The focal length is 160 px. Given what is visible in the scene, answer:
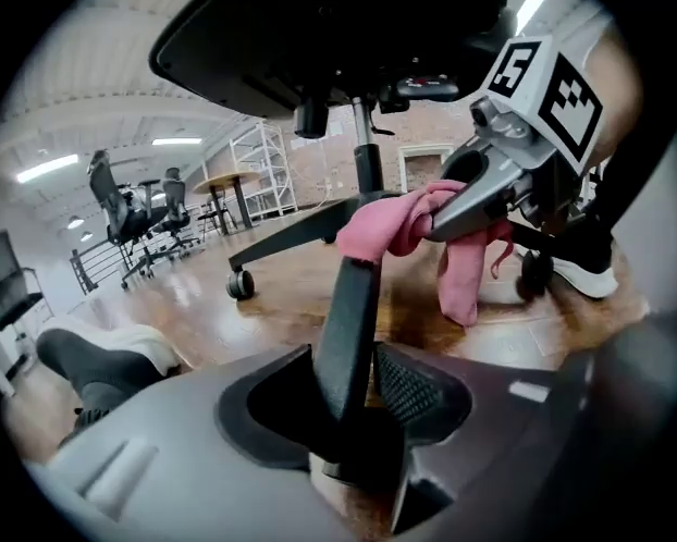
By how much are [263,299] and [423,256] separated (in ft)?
1.299

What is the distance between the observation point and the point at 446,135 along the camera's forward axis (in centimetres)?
208.7

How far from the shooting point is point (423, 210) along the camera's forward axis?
126mm

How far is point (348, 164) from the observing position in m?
2.881

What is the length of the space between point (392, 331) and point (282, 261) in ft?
1.449

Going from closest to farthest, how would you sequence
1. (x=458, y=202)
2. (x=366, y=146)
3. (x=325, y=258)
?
(x=458, y=202) < (x=366, y=146) < (x=325, y=258)

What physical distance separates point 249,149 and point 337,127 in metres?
2.174

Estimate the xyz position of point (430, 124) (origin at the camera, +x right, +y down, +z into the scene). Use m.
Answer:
(1.632, -2.599, 2.088)

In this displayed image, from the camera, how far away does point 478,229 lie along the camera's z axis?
0.113 metres

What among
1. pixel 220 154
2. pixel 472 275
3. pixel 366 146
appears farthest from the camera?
pixel 220 154

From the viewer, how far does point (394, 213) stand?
12.3 cm

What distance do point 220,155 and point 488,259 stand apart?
5.591m

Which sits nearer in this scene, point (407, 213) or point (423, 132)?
point (407, 213)

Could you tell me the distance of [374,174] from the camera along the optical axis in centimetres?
28.7

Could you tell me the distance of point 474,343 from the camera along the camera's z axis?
0.158 m

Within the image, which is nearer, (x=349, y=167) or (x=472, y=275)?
(x=472, y=275)

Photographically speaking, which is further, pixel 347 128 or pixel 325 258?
pixel 347 128

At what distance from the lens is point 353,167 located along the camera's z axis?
2879mm

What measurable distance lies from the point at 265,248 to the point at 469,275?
33.5cm

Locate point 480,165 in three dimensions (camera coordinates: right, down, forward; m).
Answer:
(0.140, -0.103, 0.114)

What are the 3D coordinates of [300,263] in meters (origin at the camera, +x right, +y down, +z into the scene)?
(-0.115, -0.022, 0.495)

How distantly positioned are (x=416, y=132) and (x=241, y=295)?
11.649ft

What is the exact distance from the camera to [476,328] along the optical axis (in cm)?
17.5
